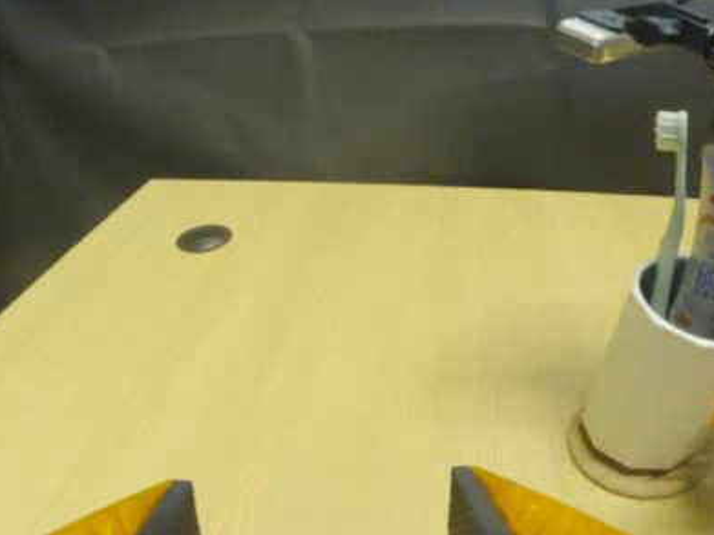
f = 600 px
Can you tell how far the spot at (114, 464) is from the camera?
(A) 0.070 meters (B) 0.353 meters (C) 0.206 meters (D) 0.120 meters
(B) 0.353 meters
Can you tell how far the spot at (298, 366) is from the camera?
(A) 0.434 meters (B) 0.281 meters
(A) 0.434 meters
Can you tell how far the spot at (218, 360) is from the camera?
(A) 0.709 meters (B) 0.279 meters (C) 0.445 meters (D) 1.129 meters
(C) 0.445 meters
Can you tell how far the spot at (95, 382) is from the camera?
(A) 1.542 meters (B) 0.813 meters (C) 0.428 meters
(C) 0.428 meters
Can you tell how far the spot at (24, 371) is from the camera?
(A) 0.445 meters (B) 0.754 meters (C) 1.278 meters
(A) 0.445 meters
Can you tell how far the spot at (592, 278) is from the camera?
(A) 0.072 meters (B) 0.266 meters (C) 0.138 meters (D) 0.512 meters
(D) 0.512 meters
